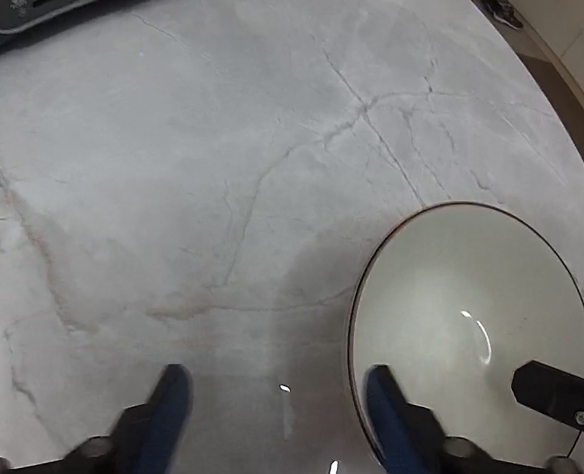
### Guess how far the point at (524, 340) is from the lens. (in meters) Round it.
The point at (524, 340) sits about 0.15 m away.

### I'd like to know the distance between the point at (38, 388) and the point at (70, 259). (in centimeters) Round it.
Roughly 7 cm in a straight line.

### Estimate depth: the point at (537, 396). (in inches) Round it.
Close to 5 in.

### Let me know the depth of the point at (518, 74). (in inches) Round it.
That's 12 in.

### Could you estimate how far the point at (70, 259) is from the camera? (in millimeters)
Estimated at 168 mm.

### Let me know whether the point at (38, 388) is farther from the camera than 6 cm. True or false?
true

